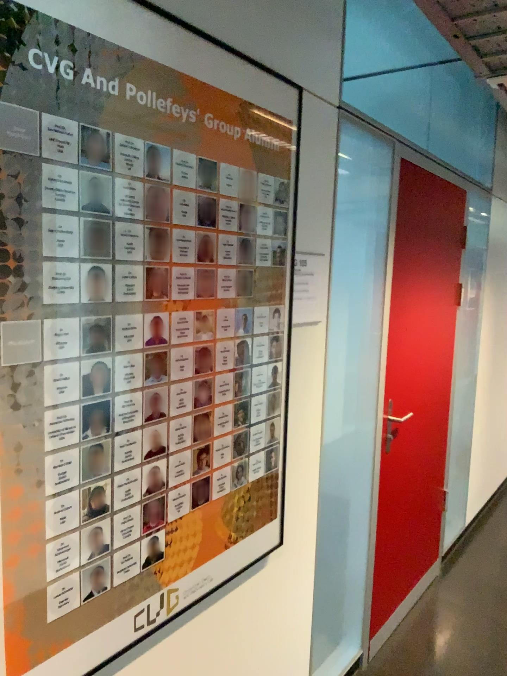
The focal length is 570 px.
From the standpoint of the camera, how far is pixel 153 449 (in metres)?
1.20

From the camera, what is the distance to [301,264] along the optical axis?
1647mm

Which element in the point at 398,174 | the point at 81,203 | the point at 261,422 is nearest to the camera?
the point at 81,203

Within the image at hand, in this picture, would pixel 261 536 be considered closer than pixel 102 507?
No

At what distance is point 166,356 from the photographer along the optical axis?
1.20 metres

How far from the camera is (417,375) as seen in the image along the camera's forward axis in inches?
104

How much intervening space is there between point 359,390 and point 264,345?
0.77 m

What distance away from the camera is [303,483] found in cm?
180

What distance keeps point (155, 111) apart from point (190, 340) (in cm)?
48

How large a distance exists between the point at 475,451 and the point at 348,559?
1676mm

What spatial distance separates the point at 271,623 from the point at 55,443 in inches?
42.7

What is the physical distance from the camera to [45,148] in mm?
922

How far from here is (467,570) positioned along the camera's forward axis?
3.18 m

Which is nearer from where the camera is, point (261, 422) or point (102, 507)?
point (102, 507)

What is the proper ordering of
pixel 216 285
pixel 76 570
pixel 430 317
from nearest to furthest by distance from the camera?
1. pixel 76 570
2. pixel 216 285
3. pixel 430 317

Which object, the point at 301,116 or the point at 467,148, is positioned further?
the point at 467,148

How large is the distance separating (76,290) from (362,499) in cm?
173

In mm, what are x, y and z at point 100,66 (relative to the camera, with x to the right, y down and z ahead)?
(-268, -466, 996)

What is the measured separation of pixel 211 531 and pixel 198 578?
0.12 metres

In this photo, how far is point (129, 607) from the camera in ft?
3.86

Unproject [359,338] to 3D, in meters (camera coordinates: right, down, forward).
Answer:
(0.39, 0.03, 2.08)

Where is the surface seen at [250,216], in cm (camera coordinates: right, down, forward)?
(0, -28, 140)

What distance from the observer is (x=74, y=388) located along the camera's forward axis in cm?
102
